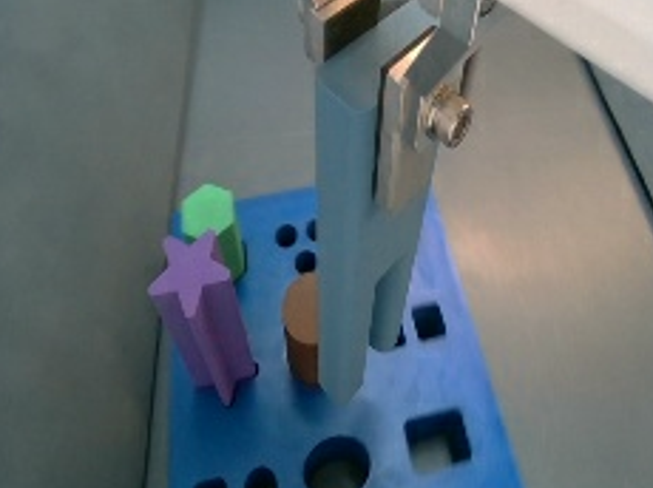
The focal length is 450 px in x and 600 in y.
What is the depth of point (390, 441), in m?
0.30
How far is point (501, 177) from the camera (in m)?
0.48
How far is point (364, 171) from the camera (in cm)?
13.3
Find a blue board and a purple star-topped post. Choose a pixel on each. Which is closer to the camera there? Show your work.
Blue board: pixel (259, 483), depth ≈ 31.4 cm
Purple star-topped post: pixel (197, 302), depth ≈ 23.4 cm
Compare the depths: 23.4 < 31.4
Closer: purple star-topped post
